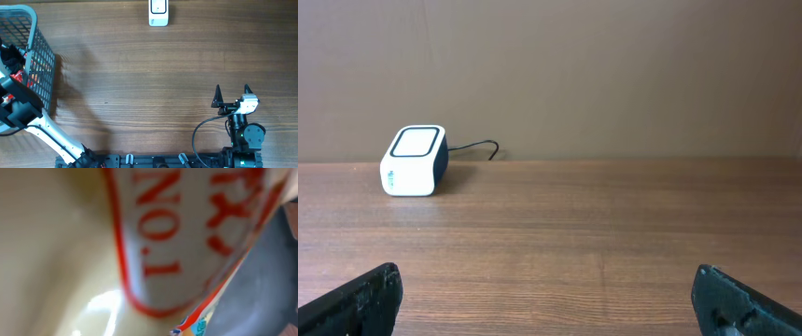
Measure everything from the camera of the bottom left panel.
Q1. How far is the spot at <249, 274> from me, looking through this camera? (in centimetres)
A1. 15.7

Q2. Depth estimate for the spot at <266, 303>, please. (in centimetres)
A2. 16.3

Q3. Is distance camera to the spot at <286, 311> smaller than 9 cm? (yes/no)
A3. No

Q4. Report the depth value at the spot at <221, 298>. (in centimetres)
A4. 16.0

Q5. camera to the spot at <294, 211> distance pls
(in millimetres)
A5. 124

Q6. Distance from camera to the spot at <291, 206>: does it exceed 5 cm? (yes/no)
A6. Yes

